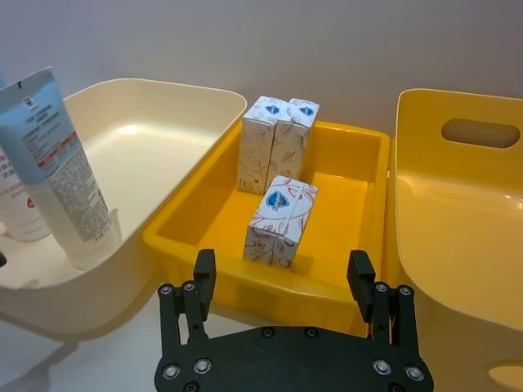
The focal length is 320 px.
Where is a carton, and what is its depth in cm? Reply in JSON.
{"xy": [276, 226], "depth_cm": 21.0}
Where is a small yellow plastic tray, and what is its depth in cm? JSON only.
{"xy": [207, 214], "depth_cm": 34.1}
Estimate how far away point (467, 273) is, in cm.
31.5
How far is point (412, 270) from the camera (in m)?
0.321
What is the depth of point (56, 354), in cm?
24.8
